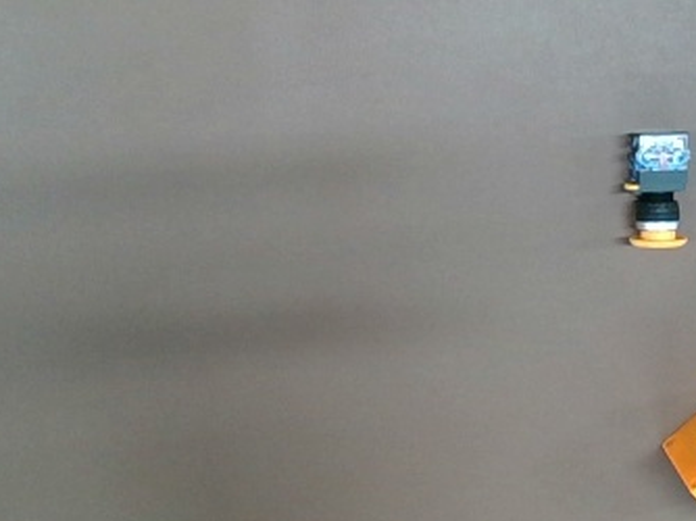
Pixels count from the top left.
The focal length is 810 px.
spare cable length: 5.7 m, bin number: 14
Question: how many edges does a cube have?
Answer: 12 edges

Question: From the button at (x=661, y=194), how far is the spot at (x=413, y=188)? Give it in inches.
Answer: about 6.7 inches

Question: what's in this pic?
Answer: A mostly bare grey-brown surface with a push-button switch lying on its side near the right edge and part of an orange object in the lower right corner.

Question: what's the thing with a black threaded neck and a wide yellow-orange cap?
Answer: A push-button switch

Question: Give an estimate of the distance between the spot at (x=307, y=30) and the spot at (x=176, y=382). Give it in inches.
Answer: about 10.6 inches

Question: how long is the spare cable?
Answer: The spare cable is 5.7 m long.

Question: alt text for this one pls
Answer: Top-down view of a plain surface with a couple of items along its right side.

